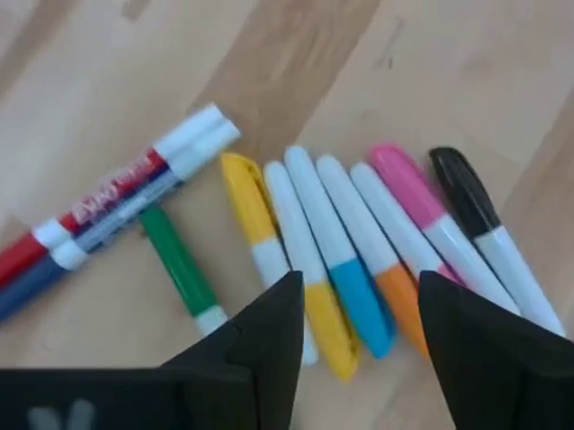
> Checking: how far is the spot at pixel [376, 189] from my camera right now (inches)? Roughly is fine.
6
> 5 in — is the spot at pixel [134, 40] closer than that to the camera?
no
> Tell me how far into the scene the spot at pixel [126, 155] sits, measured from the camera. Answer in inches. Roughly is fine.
7
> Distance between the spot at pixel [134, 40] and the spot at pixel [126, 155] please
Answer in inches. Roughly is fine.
2
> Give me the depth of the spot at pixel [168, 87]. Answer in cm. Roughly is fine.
17
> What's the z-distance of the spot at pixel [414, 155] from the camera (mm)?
156
